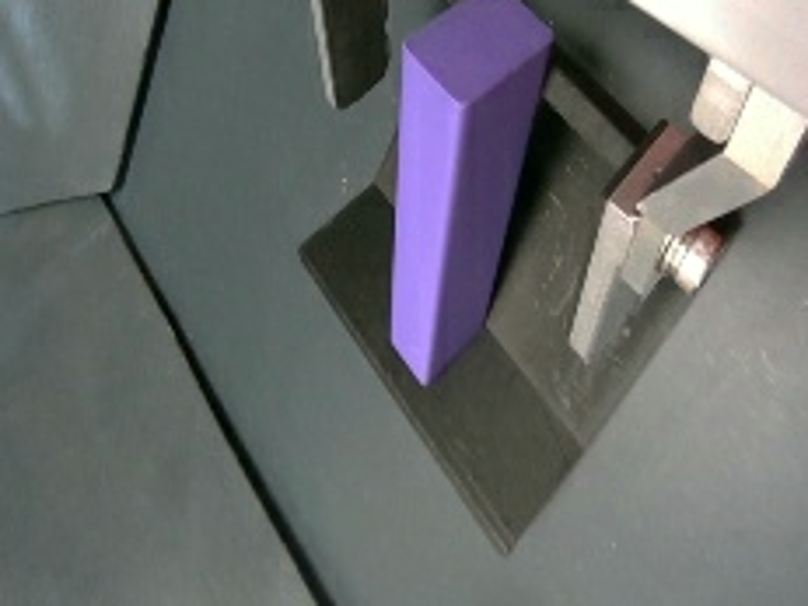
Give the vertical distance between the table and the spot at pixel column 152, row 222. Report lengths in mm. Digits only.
0

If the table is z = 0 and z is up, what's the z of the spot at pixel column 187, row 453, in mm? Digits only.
23

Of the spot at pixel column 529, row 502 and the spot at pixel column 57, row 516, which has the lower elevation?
spot at pixel column 529, row 502

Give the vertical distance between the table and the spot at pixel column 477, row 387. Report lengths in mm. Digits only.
19

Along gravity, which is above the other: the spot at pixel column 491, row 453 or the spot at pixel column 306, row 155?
spot at pixel column 491, row 453

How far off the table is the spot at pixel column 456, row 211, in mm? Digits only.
72

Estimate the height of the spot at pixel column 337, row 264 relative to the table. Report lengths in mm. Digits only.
31

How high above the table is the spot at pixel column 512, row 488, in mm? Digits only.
27

